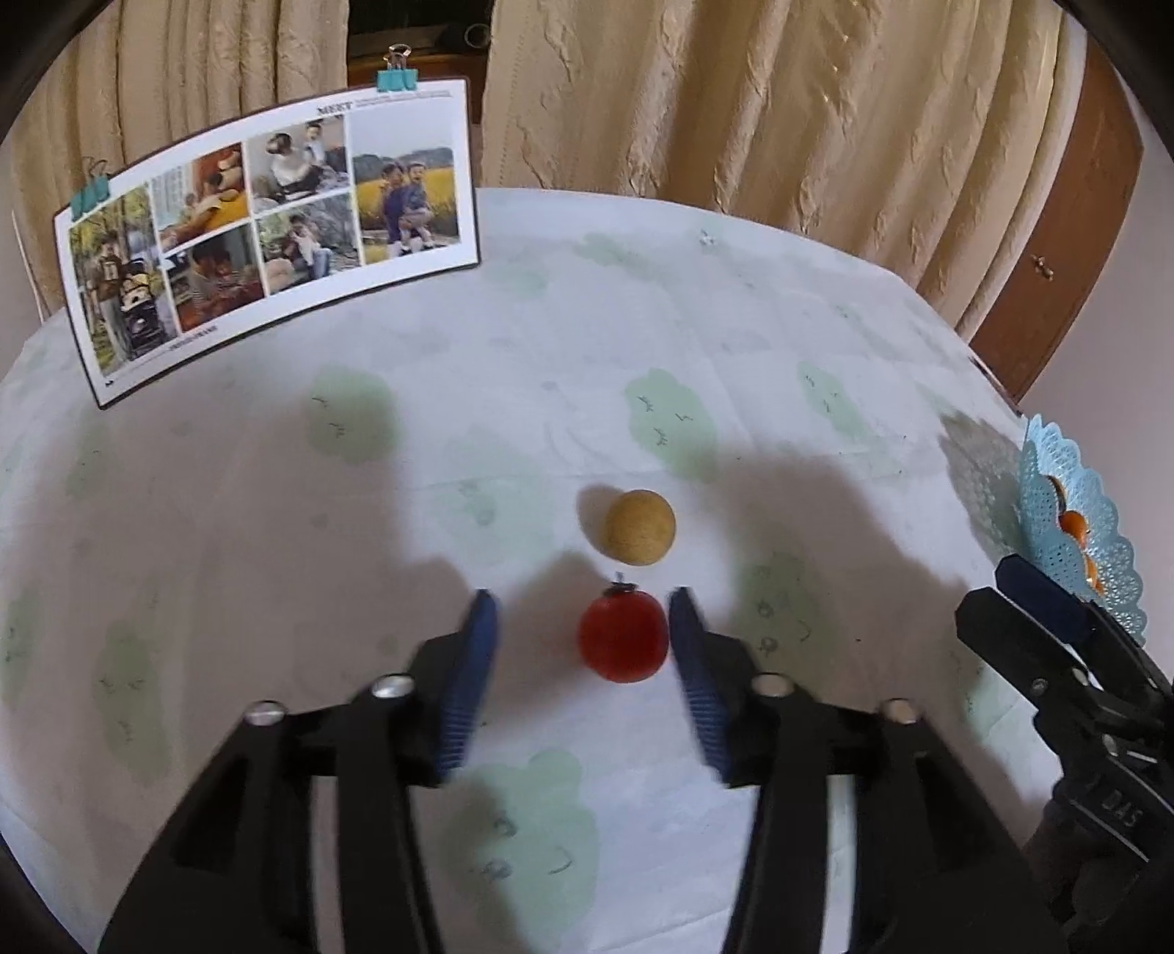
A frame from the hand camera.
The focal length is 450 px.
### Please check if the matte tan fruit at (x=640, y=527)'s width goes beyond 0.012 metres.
Yes

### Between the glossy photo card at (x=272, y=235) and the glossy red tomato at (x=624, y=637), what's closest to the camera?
The glossy red tomato

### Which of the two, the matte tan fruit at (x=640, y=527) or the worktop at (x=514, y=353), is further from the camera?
The worktop

